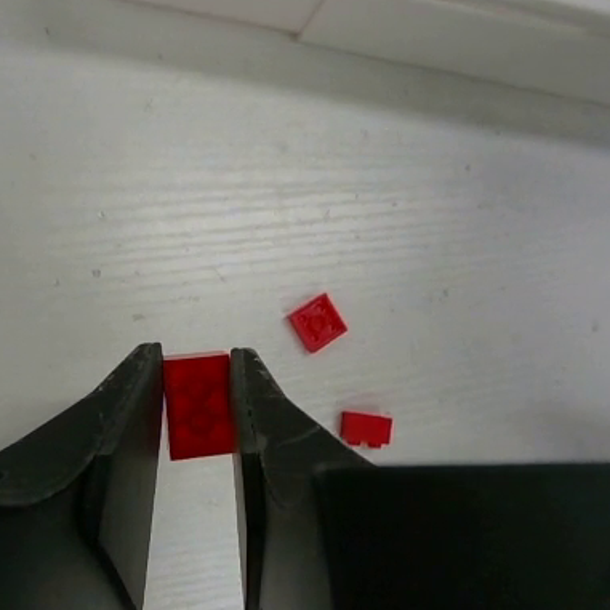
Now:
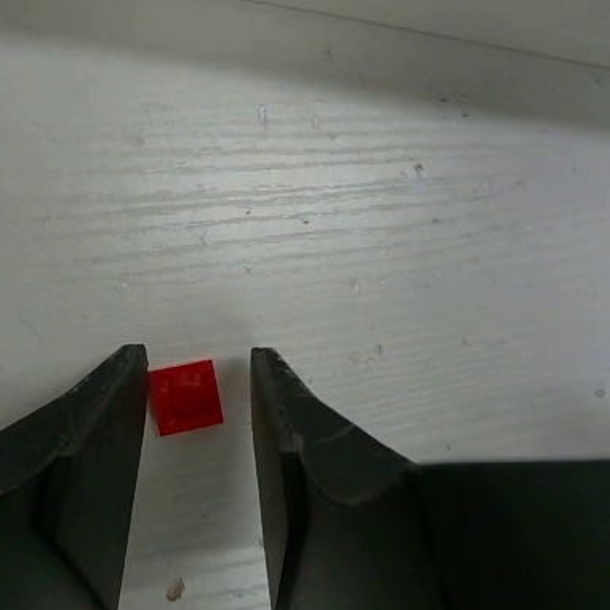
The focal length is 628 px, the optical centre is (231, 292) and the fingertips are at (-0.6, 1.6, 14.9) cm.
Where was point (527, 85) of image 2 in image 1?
[538, 116]
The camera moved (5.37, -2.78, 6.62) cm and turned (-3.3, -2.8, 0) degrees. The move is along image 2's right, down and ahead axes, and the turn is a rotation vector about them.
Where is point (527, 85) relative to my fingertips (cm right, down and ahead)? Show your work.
Match in image 1: (538, 116)
Lens distortion: small
With the camera's turn undone = (538, 116) rotated by (3.3, 2.8, 0) degrees = (583, 71)
Parallax in x = 583 - 527 = 56 px
Pixels from centre = 583 - 231 = 352 px
Depth = (focal length * move right - pixels from centre * move ahead) / parallax = (628 * 5.37 - 352 * 6.62) / 56 = (3372.36 - 2330.24) / 56 = 1042.12 / 56 = 18.6 cm
Right of the camera = (x - centre x) * depth / focal length = (527 - 231) * 18.6 / 628 = 8.8 cm
Down from the camera = (y - centre y) * depth / focal length = (85 - 292) * 18.6 / 628 = -6.1 cm
Offset = (right, down, depth) - fingertips = (8.8, -6.1, 18.6) - (-0.6, 1.6, 14.9) = (9.4, -7.7, 3.7) cm
Between the fingers? no
